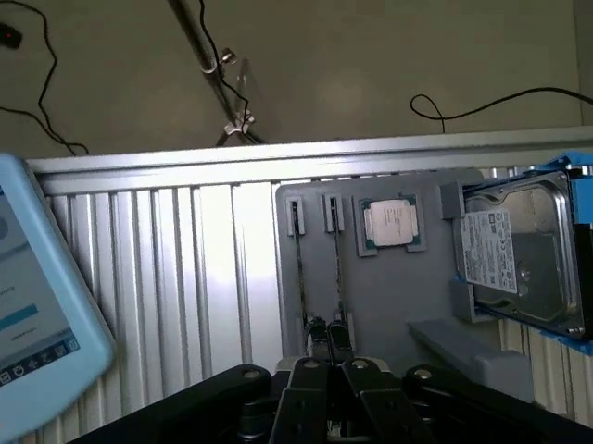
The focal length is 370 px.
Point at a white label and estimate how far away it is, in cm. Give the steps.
Position in the image: (488, 258)
Opposite edges: (484, 211), (491, 287)
Span in pixels = √((491 − 484)² + (287 − 211)²) = 76 px
Physical span ≈ 6.0 cm
Distance from the camera = focal length × physical span ÷ span in pixels = 370 × 6.0 ÷ 76 = 29.2 cm
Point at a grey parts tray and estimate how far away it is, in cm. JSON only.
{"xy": [394, 286], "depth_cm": 34.8}
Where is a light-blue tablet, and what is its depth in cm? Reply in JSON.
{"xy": [56, 341], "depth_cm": 30.7}
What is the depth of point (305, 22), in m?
1.22
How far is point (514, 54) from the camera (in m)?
1.25
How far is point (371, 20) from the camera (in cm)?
123.4
